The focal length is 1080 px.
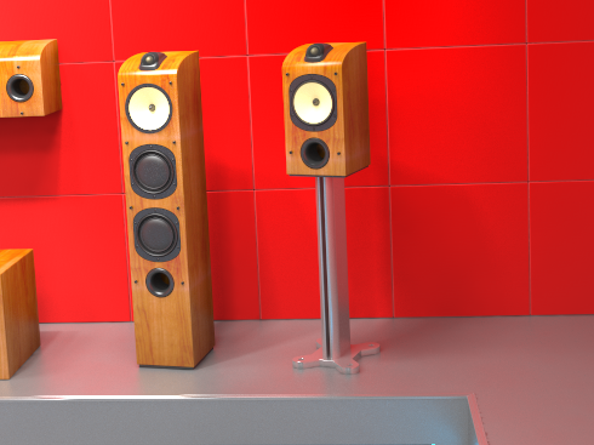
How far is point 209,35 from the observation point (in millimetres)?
3886

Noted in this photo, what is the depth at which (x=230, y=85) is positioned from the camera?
3.92 m

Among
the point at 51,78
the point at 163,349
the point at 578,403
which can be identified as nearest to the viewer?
the point at 578,403

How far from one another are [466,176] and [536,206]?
28cm

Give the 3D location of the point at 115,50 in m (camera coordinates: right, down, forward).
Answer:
(-0.67, -0.64, 3.92)

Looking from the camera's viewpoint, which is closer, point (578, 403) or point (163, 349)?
point (578, 403)

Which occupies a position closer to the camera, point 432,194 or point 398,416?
point 398,416

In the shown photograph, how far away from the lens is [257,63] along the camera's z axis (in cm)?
390

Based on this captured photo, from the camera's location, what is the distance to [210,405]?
3.34 metres

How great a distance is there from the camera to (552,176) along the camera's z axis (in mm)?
3917

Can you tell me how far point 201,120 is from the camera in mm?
3621

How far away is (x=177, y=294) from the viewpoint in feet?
11.6

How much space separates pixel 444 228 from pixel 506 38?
0.72m

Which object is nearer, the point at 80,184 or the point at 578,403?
the point at 578,403

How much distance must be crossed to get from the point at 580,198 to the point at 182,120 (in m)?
1.49

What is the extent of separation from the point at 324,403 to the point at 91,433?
0.74m

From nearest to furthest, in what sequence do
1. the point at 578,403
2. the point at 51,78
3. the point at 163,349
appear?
the point at 578,403
the point at 163,349
the point at 51,78

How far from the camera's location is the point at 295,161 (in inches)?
135

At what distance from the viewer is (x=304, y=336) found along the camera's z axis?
12.8 feet

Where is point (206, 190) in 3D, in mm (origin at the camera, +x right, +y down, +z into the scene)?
(-338, -118, 4011)

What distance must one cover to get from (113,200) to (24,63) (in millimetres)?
632

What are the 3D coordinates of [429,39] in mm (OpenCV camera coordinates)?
(475, -656, 3839)

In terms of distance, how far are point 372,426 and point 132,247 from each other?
37.9 inches
